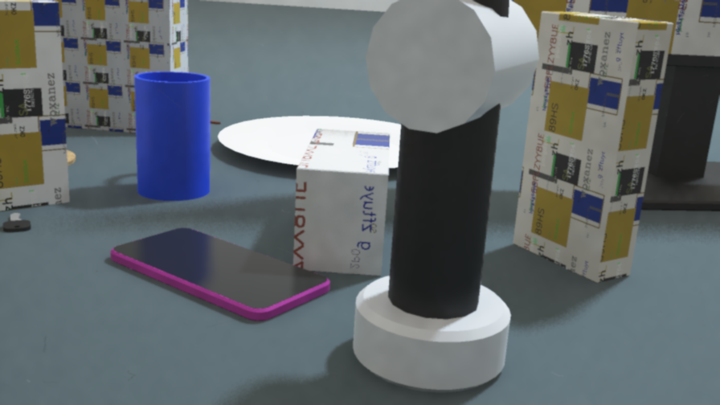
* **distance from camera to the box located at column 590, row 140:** 548 millimetres
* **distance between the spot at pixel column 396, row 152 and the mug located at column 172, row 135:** 308 millimetres
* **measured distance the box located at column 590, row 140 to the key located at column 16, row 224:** 434 millimetres
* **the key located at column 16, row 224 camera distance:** 595 millimetres
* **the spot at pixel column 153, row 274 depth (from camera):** 516 millimetres
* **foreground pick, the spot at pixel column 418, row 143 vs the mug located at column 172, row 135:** The spot at pixel column 418, row 143
